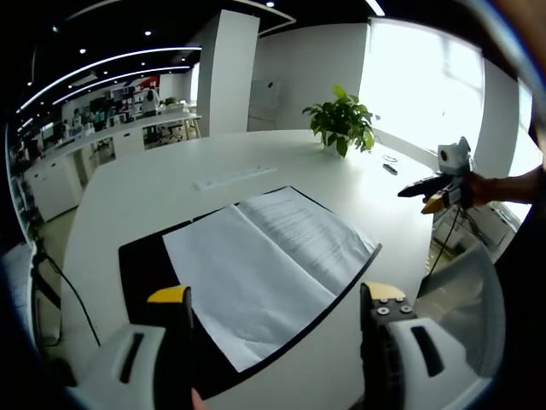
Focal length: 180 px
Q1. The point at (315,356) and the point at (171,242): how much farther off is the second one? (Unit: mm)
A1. 138

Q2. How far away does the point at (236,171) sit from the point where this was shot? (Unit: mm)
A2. 602

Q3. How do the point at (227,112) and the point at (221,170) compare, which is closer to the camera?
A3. point at (221,170)

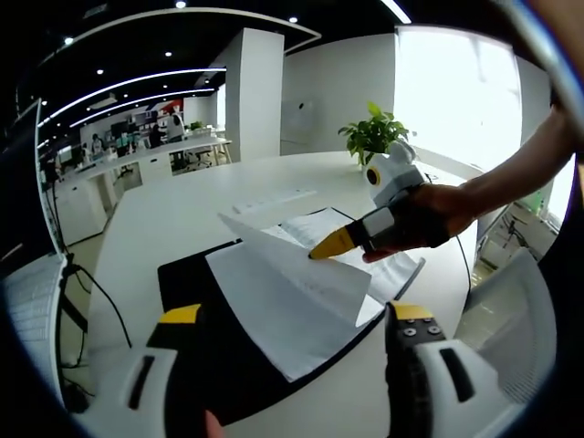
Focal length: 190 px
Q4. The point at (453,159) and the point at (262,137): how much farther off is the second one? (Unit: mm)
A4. 1227

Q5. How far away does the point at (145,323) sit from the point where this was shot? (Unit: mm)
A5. 204

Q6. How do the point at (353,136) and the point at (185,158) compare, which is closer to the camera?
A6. point at (353,136)

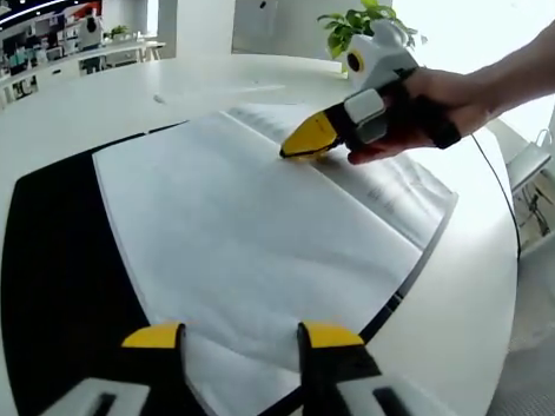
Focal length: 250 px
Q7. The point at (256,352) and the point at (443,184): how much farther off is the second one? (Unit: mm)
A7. 162

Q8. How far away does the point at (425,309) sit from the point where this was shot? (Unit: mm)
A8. 150

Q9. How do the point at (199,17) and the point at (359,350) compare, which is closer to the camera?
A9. point at (359,350)

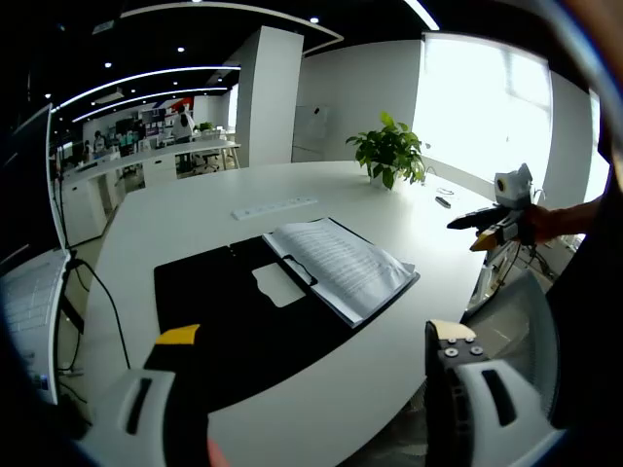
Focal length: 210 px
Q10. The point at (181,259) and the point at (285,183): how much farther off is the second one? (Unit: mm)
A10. 501

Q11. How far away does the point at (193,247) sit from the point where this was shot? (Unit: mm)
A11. 422

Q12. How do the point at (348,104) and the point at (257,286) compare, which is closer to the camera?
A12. point at (257,286)

